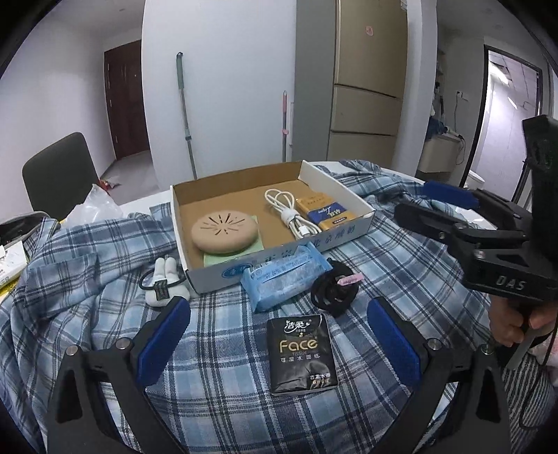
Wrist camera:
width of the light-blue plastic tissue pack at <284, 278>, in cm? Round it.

roughly 4 centimetres

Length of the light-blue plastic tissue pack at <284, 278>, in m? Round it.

roughly 0.08 metres

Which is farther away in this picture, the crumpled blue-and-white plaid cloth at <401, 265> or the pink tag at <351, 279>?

the crumpled blue-and-white plaid cloth

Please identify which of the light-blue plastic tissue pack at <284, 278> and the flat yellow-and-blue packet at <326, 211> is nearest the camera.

the light-blue plastic tissue pack

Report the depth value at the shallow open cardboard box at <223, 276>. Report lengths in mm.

roughly 199 millimetres

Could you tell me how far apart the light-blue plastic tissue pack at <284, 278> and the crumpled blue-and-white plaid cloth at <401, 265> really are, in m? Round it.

roughly 0.16 metres

